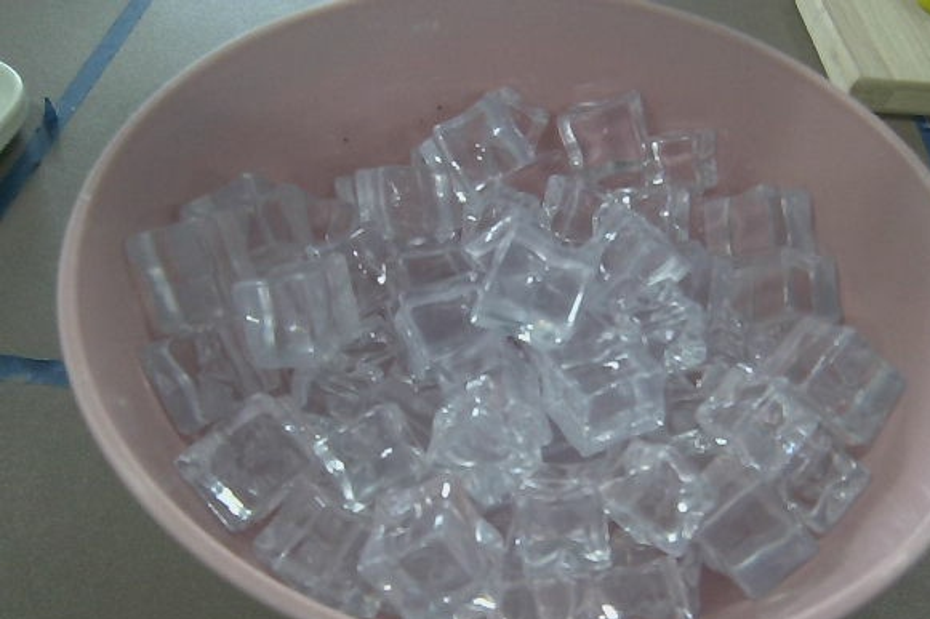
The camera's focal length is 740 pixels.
depth of the ice near column 432, row 552:
159 mm.
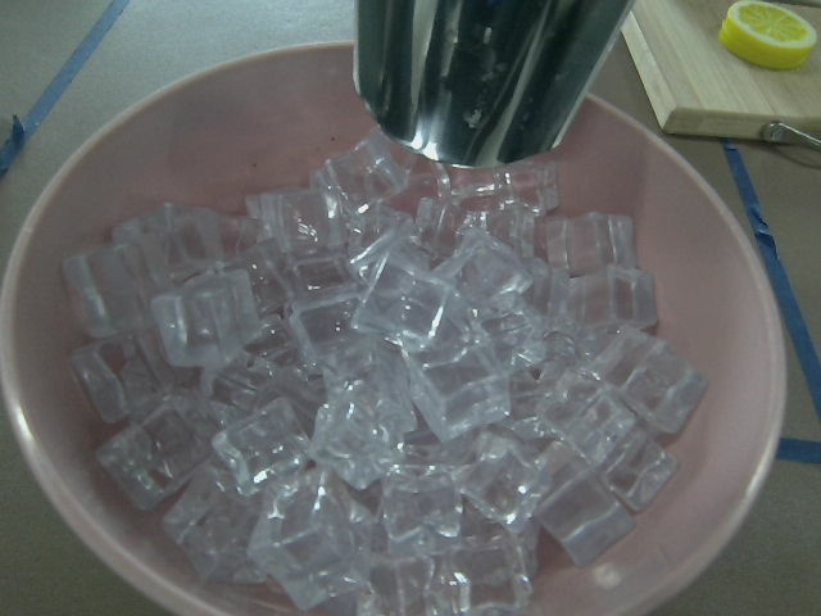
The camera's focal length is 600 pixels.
depth of the ice near column 207, row 320:
184 mm.
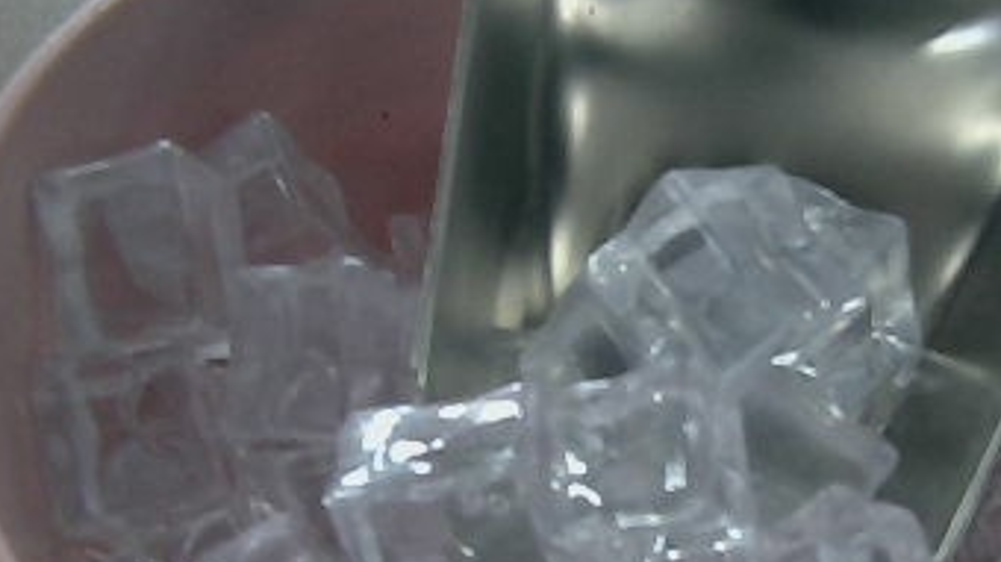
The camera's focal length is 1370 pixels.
depth of the ice near column 139, row 233:
187 mm.
